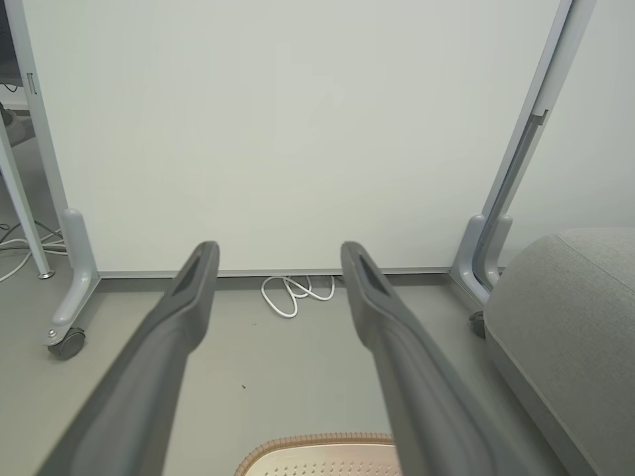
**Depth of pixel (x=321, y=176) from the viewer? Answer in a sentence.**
The distance from the camera to pixel (x=321, y=176) is 27.6 inches.

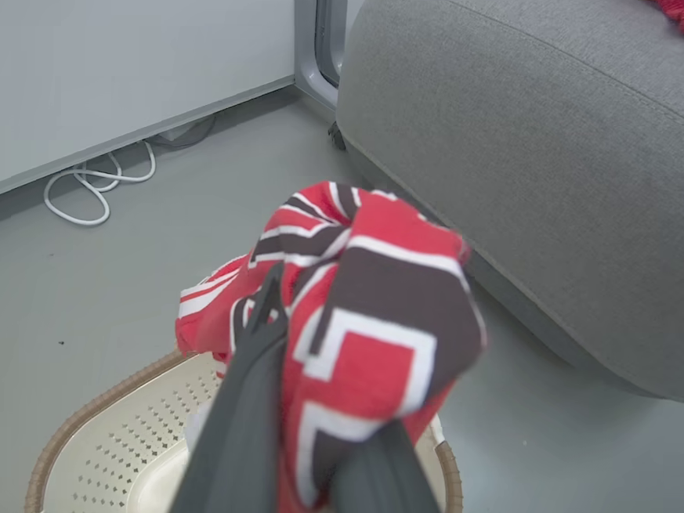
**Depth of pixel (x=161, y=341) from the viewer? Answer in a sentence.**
The distance from the camera to pixel (x=161, y=341) is 19.1 inches.

